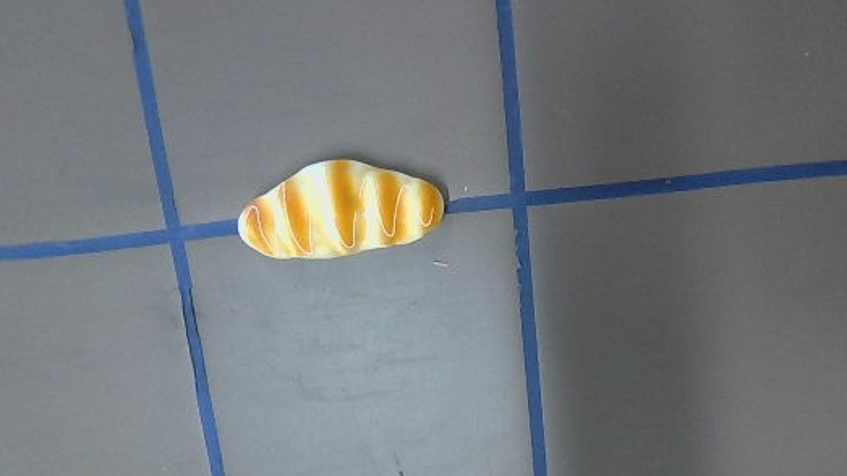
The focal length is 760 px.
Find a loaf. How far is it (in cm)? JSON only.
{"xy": [342, 211], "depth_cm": 49.6}
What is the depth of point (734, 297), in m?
0.522
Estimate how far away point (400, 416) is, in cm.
55.1
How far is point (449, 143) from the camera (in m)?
0.504
